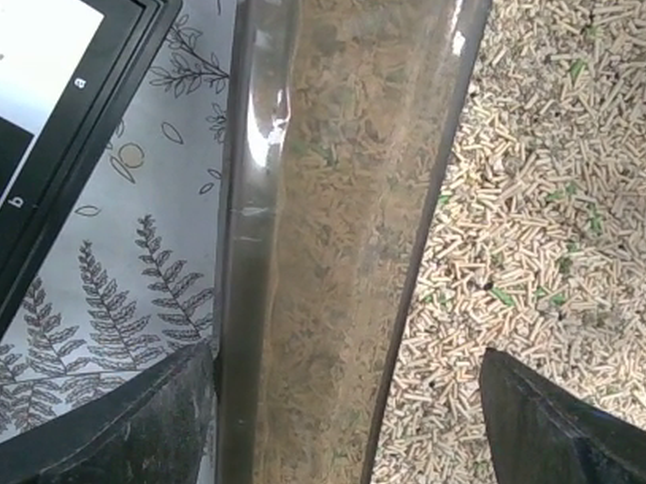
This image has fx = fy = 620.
Which one's further back, pixel (643, 53) or pixel (259, 389)? Tell me briefly.

The more distant is pixel (643, 53).

From the camera, how far is pixel (573, 184)? Tell me briefly.

Pixel (573, 184) sits about 23.1 cm away.

Which one is more in the foreground, pixel (116, 157) or pixel (538, 265)? Tell me briefly.

Pixel (116, 157) is closer.

Compute the depth of pixel (469, 470) in camera coordinates. Tell me briefly.

The depth is 24.3 cm.

Can you estimate how far pixel (165, 418) is from pixel (116, 157)? Tell me briefly.

The distance is about 10.6 cm.

What's the distance to pixel (165, 418) from the camera position? Tell me briefly.

About 11.3 cm.

